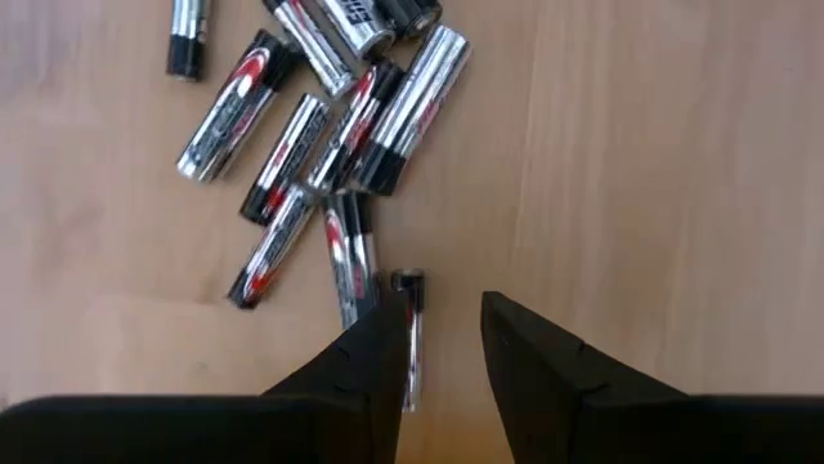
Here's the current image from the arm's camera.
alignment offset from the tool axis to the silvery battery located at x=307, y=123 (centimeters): left 4.2 and up 4.5
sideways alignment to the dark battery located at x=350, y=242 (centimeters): left 2.9
